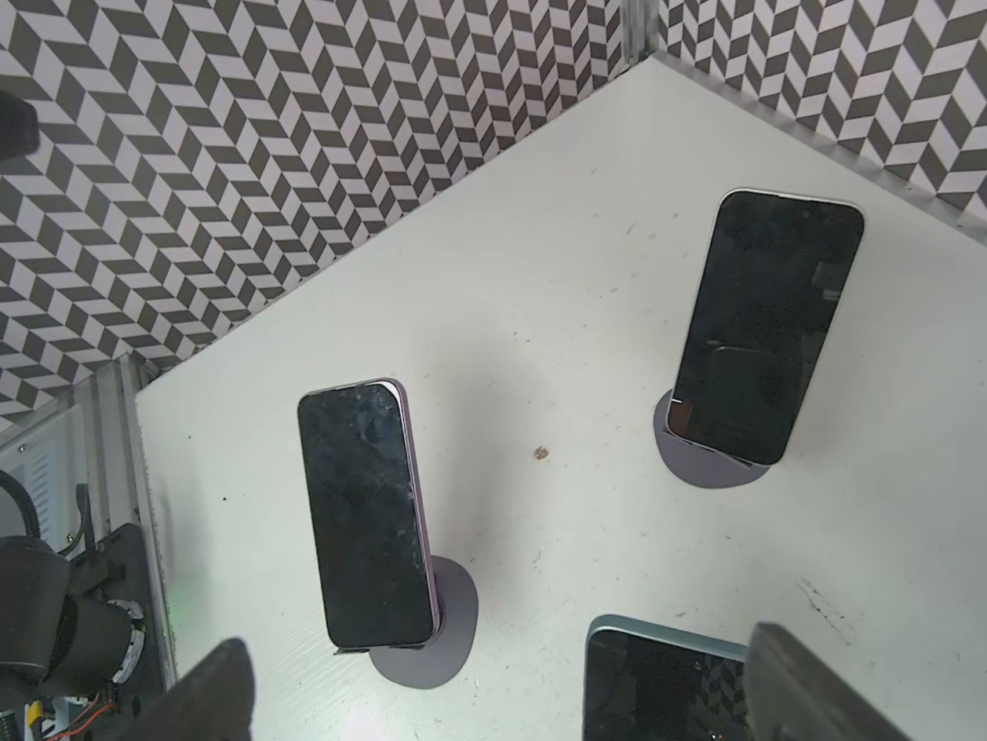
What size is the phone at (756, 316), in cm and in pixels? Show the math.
True size: about 14.4 cm
Opposite edges: (709, 447), (799, 198)
Size in the image = sqrt((799 - 709)^2 + (447 - 198)^2) = 265 px
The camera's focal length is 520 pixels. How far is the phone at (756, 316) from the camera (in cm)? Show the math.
Depth = focal length * true size / size in the image = 520 * 14.4 / 265 = 28.3 cm
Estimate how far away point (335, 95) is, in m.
0.558
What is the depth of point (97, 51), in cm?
44.2
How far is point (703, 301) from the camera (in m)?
0.309
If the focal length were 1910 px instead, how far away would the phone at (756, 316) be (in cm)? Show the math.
Depth = focal length * true size / size in the image = 1910 * 14.4 / 265 = 103.8 cm
